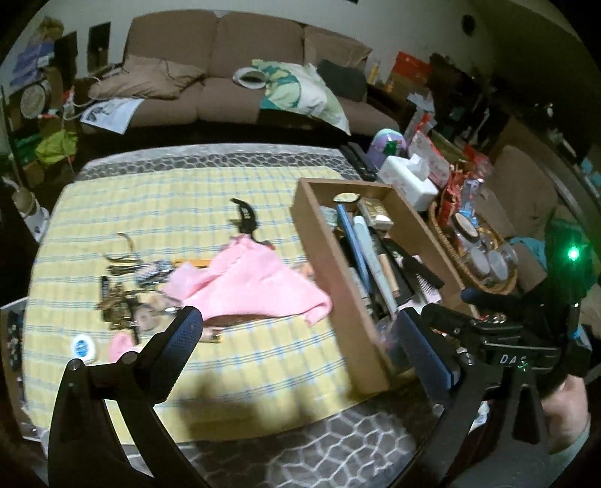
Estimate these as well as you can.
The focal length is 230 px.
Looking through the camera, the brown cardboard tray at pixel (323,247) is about 34.0cm away.
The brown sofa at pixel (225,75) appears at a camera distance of 113.8cm.
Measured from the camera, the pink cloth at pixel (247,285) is 29.6cm away.
